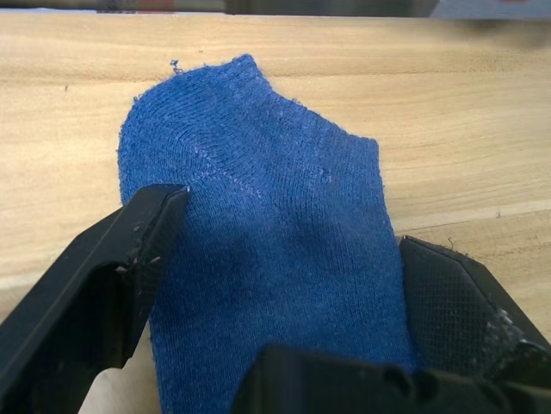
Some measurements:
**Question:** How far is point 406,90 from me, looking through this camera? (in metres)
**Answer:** 0.145 metres.

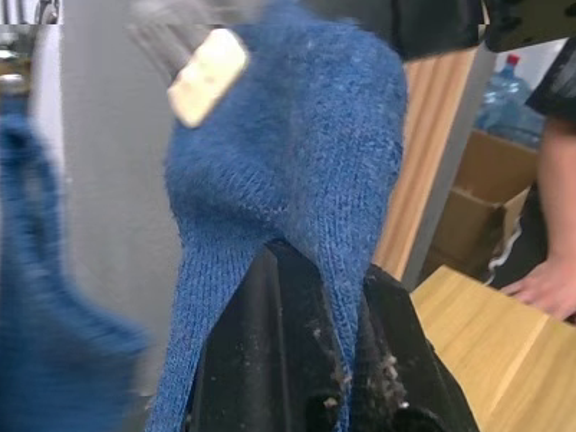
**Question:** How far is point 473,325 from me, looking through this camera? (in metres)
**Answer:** 0.414 metres.

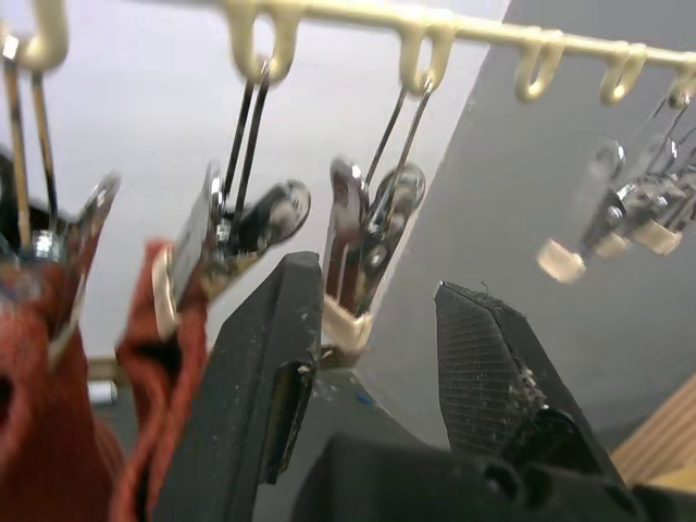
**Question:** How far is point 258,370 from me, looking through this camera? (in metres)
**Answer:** 0.065 metres.

